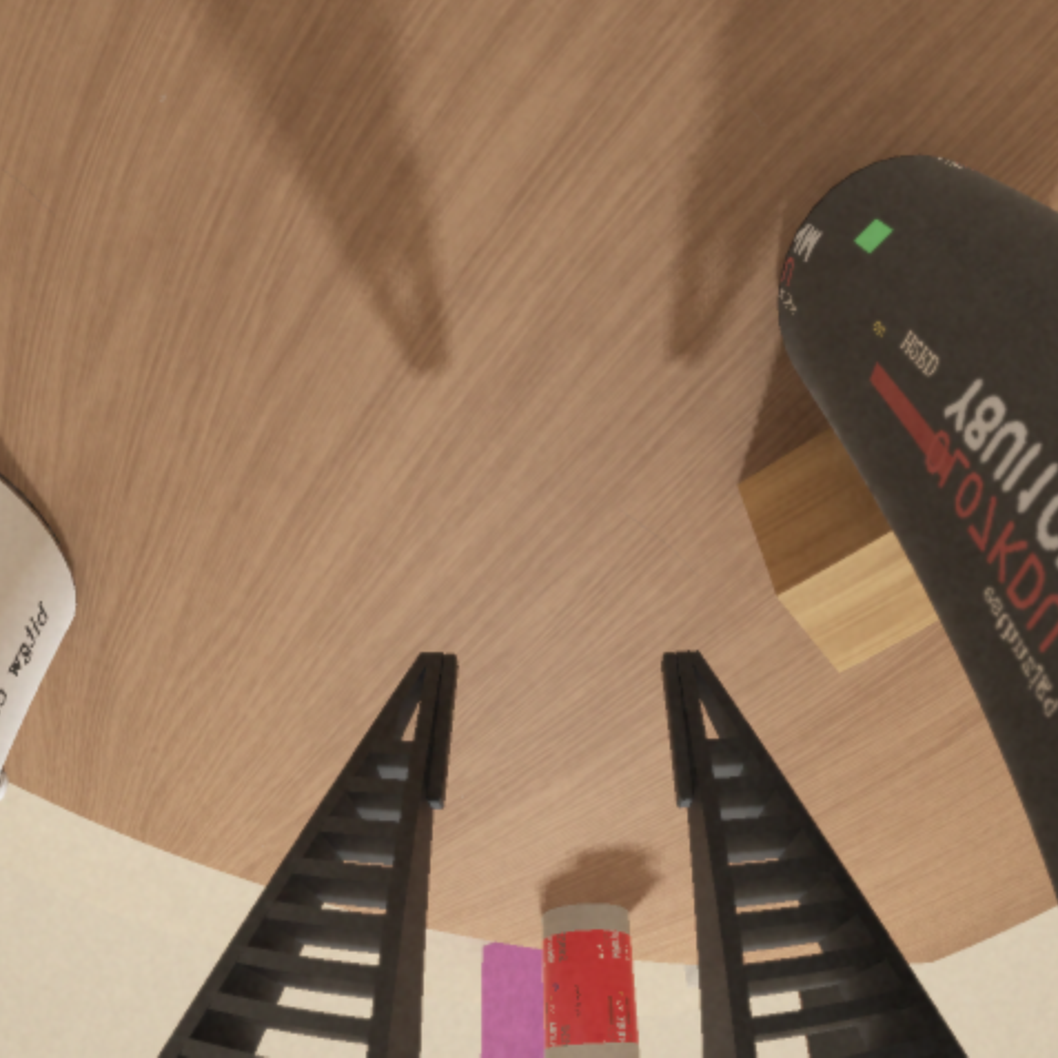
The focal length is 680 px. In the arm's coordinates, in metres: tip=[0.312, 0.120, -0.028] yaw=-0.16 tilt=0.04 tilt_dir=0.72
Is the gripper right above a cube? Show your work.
Cube: at (835, 553)
Going straight down, the gripper lands at: (554, 526)
Gap right in the image ≈ 0.049 m
Gap up in the image ≈ 0.019 m (measured in the arm's xy plane; from this camera angle, the point appears below the landing spot)
Image right, in the arm's axes = (cos(yaw), sin(yaw)) = (cos(-0.16), sin(-0.16)) = (0.987, -0.159)
Image up, in the arm's axes = (-sin(yaw), cos(yaw)) = (0.159, 0.987)
Move = gap right * image right + gap up * image up = 0.049 * (0.987, -0.159) + 0.019 * (0.159, 0.987) = (0.051, 0.011) m
New position = tip + move = (0.312, 0.120) + (0.051, 0.011) = (0.363, 0.131) m
Distance to move = sqrt(0.051^2 + 0.011^2) = 0.052 m
Lined up (within 0.02 m)? 0.052 >= 0.02, so no
